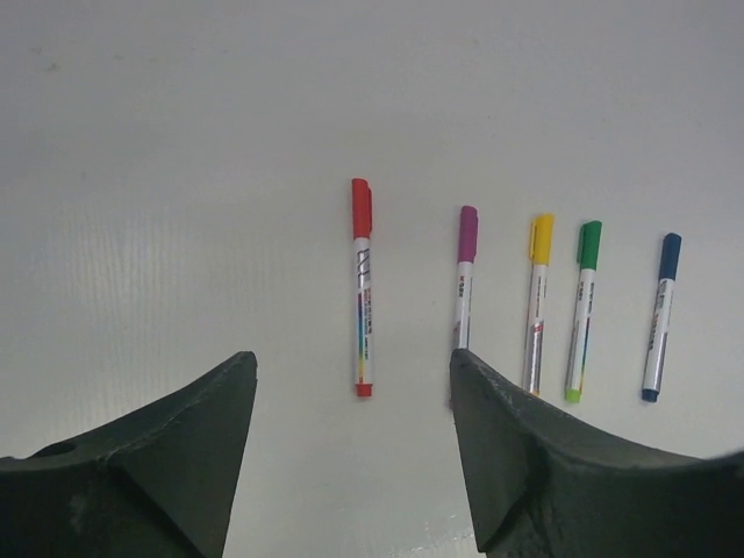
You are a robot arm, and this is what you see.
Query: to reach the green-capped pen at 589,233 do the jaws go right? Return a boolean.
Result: True
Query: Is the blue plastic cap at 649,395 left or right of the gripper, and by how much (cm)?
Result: 21.1cm right, more or less.
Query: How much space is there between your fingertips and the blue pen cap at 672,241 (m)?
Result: The gap is 0.344m.
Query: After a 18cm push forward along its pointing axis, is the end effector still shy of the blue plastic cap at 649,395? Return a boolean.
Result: False
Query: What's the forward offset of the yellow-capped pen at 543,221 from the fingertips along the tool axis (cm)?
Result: The yellow-capped pen at 543,221: 17.9cm.
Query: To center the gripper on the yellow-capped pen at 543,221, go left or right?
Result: The answer is right.
